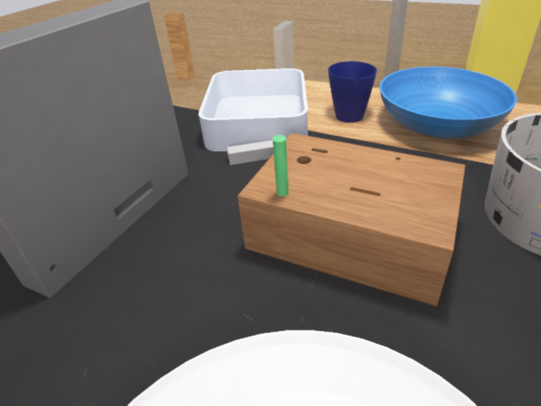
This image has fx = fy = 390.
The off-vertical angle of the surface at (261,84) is 0 deg.
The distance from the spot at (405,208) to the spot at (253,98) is 38.1cm.
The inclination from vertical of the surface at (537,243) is 4 deg.
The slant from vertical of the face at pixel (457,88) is 37 deg.
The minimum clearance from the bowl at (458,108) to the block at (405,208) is 10.9cm.
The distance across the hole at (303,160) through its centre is 1.4cm.
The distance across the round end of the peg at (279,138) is 1.0cm.
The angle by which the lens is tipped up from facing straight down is 51 deg.
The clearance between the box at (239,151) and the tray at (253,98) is 0.6cm.
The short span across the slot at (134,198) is 1.2cm.
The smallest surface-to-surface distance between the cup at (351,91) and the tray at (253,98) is 3.4cm.
